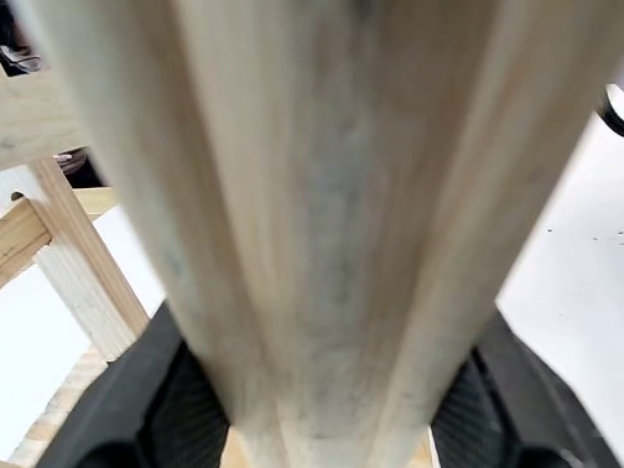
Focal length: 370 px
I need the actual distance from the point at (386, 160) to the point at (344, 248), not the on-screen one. Around 12 millimetres.
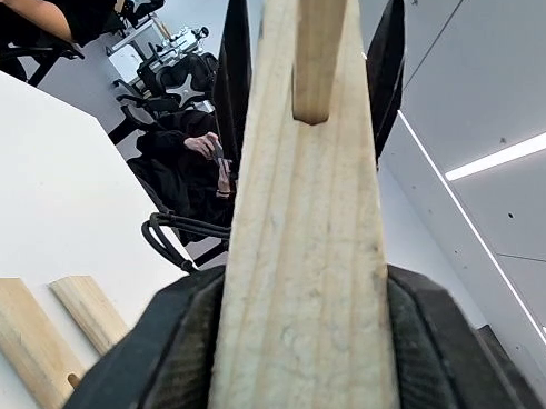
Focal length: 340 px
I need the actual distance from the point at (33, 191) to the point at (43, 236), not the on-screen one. Around 68 millimetres.
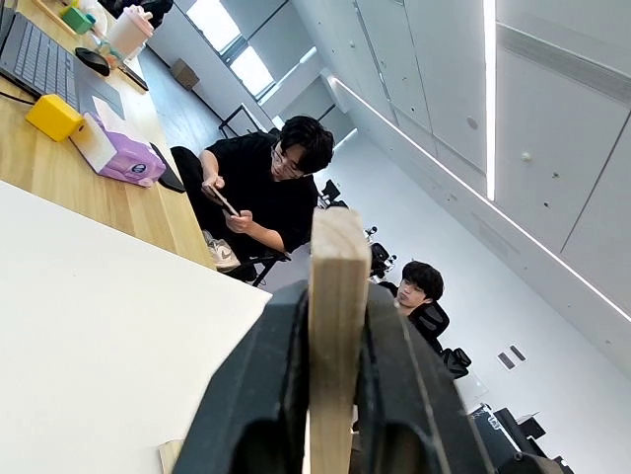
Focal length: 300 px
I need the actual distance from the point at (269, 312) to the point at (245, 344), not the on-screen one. Around 10 millimetres.
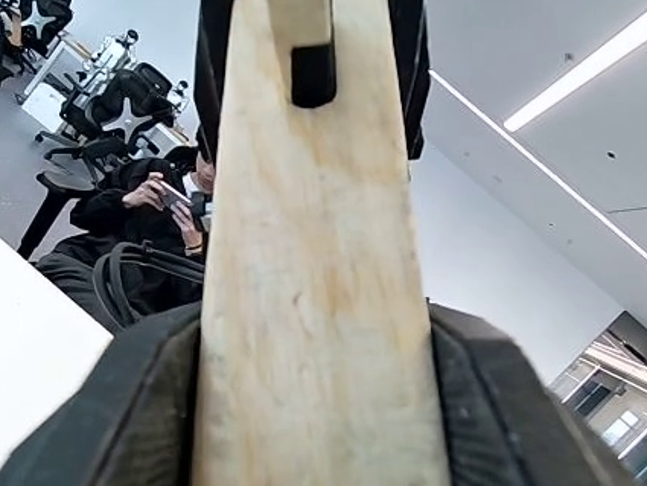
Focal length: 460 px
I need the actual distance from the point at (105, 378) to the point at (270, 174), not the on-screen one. Around 48 millimetres.
